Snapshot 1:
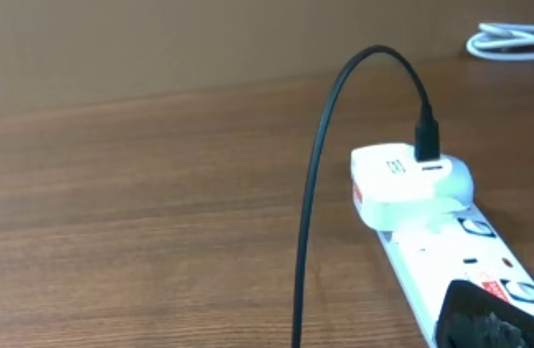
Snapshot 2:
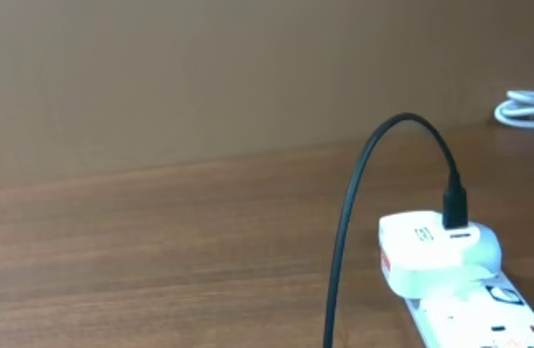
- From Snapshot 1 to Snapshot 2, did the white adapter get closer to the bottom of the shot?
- Yes
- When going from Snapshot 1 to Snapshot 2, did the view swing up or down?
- Up
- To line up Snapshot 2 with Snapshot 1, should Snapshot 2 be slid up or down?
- Up
